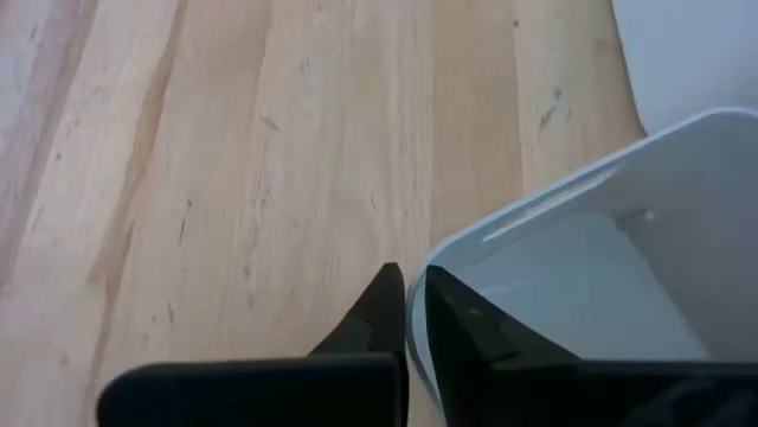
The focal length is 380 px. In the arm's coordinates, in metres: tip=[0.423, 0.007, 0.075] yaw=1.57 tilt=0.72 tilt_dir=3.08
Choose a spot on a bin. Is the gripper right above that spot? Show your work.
Bin: pixel (569, 285)
Spot straight below the gripper: (396, 309)
Error right in the image ≈ 0.078 m
Error up in the image ≈ 0.011 m
Image right, in the arm's axes = (cos(yaw), sin(yaw)) = (cos(1.57), sin(1.57)) = (0.001, 1.000)
Image up, in the arm's axes = (-sin(yaw), cos(yaw)) = (-1.000, 0.001)
Move = error right × image right + error up × image up = 0.078 × (0.001, 1.000) + 0.011 × (-1.000, 0.001) = (-0.011, 0.078) m
Target = tip + move = (0.423, 0.007) + (-0.011, 0.078) = (0.412, 0.085) m
Distance to move = √((-0.011)² + 0.078²) = 0.079 m
Lined up (within 0.02 m)? 0.079 ≥ 0.02, so no
